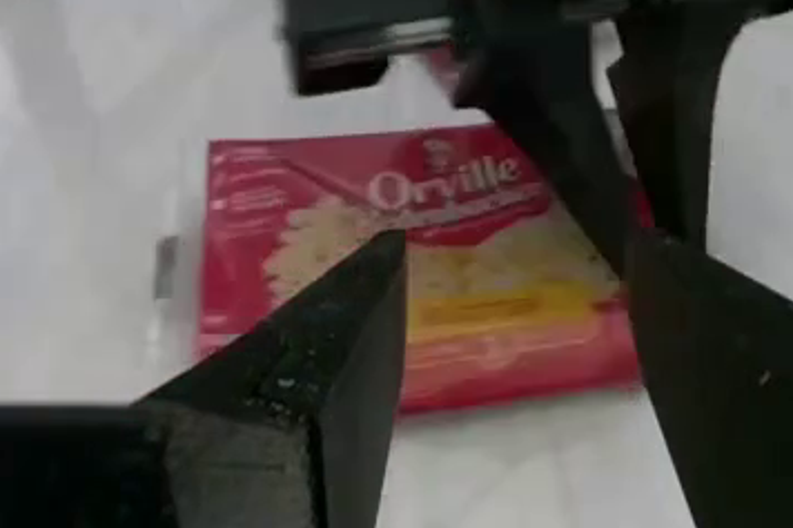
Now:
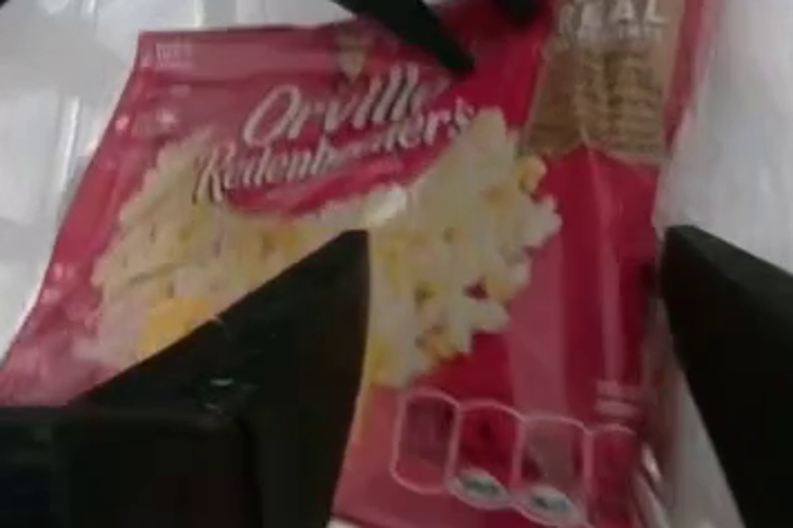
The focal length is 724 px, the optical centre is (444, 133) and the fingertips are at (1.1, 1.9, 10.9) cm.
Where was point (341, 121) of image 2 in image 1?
[454, 190]
